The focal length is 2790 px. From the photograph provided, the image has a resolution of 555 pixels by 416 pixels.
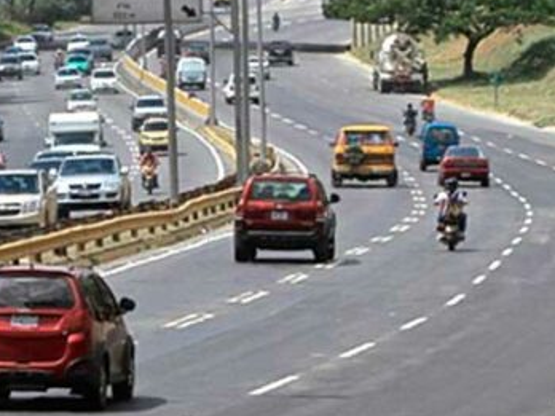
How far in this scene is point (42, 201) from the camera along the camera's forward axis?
202 ft

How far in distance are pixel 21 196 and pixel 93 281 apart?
107ft

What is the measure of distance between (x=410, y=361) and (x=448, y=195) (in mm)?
21539

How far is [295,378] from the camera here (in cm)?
3207

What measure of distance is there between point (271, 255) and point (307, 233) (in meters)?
3.33

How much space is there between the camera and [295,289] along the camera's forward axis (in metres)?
46.8

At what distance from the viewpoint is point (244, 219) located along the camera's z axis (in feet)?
174

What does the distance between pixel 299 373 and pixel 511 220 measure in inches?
1400

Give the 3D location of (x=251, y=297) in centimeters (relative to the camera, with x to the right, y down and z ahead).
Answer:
(-43, 145, 4509)

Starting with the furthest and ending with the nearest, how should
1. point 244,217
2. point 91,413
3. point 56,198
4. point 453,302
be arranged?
point 56,198
point 244,217
point 453,302
point 91,413

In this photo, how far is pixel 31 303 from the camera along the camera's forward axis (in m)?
27.7

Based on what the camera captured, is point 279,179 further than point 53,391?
Yes

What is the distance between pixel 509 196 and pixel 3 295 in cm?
5170

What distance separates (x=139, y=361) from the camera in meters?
34.5

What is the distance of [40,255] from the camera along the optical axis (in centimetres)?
4915

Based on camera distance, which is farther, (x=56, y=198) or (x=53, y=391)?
(x=56, y=198)

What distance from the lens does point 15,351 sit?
27615mm

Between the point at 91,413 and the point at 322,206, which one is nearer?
the point at 91,413

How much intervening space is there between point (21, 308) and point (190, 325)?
12.2m

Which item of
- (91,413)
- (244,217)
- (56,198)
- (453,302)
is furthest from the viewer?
(56,198)

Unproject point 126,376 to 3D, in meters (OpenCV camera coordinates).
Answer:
(-1.59, 1.79, 29.45)

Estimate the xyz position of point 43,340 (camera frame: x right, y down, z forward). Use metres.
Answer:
(-2.31, 1.31, 27.53)

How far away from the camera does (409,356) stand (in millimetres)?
34986
